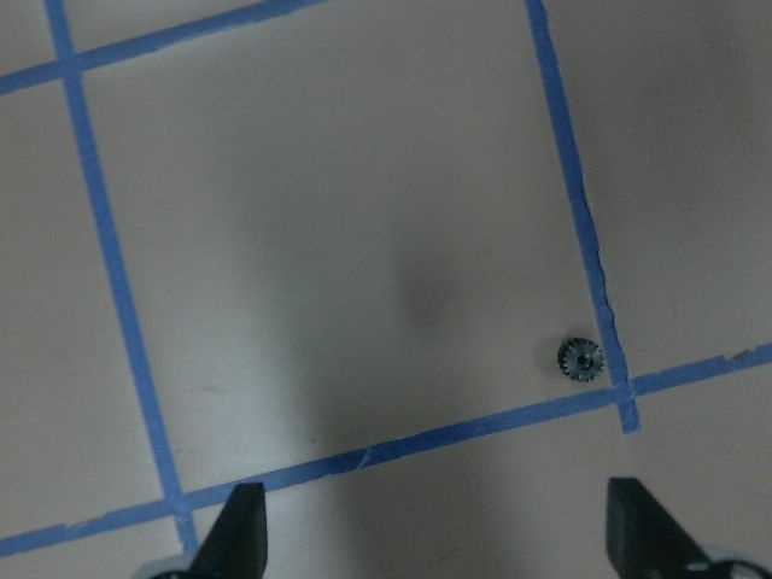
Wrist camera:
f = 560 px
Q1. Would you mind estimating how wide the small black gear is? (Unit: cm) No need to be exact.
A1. Approximately 2 centimetres.

